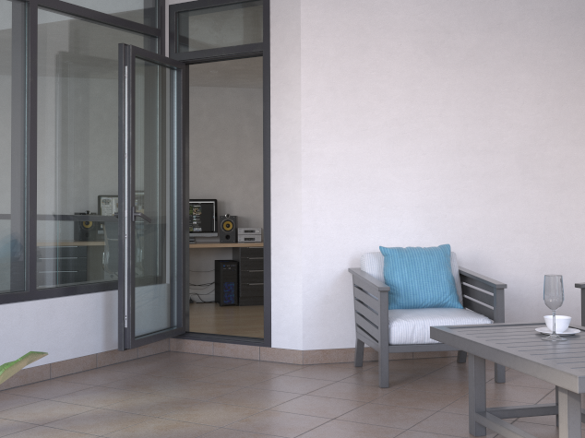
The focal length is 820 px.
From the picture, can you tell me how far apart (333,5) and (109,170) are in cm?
193

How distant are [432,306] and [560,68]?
2.15 m

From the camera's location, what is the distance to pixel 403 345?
487 centimetres

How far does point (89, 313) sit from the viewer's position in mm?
5451

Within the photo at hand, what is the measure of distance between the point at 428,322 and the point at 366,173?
124 centimetres

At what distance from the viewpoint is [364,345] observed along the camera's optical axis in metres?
5.44

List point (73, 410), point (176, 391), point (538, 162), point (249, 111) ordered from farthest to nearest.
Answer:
1. point (249, 111)
2. point (538, 162)
3. point (176, 391)
4. point (73, 410)

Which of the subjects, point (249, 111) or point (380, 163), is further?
point (249, 111)

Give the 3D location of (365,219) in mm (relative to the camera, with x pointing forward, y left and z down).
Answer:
(5665, -509, -1)

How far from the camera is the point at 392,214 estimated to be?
5711 millimetres

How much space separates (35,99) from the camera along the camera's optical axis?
5090mm

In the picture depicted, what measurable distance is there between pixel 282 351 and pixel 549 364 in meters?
2.83

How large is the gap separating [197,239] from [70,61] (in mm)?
5048

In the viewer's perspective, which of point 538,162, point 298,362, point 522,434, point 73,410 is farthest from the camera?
point 538,162

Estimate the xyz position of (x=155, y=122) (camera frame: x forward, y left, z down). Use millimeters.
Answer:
(5755, 964, -683)

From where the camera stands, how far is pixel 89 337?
5456 millimetres

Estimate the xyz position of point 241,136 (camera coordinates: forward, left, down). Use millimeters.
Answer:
(10357, 649, -1043)

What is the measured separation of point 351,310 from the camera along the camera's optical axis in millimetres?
5646

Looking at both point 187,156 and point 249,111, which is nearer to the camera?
point 187,156

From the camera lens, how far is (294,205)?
5.58 meters

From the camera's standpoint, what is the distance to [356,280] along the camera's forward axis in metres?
5.43

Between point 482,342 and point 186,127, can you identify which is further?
point 186,127

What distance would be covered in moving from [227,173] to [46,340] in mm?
5389
